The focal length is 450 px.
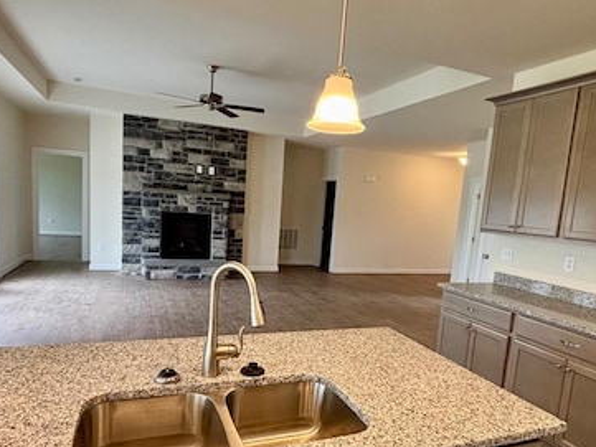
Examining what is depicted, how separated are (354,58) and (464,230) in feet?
12.2

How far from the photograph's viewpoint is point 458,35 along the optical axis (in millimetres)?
3175

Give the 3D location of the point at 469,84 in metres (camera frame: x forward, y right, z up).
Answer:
(4.37, 1.64, 1.29)

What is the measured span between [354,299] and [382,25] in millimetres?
4453

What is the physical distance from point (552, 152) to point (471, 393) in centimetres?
242

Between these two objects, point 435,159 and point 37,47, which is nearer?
point 37,47

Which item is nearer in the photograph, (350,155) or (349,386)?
(349,386)

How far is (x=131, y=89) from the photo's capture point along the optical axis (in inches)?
287

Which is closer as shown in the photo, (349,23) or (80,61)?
(349,23)

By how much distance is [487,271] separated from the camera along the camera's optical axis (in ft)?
18.7

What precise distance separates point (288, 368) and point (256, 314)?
334mm

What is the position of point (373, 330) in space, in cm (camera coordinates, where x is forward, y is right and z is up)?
(208, 36, -52)

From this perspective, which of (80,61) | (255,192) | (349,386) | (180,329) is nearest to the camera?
(349,386)

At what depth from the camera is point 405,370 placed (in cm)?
158

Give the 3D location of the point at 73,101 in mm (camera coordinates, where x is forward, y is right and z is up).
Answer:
(7253, -3478, 1848)

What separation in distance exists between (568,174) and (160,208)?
6533 mm

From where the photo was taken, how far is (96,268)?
8.18 metres

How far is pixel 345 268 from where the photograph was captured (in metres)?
9.37

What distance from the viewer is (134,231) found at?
7.94 m

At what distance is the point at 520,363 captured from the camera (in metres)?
2.83

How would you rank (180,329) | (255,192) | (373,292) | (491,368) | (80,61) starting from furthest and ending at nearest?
(255,192) > (373,292) > (80,61) > (180,329) > (491,368)

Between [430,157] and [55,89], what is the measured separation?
279 inches

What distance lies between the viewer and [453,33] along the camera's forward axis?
124 inches
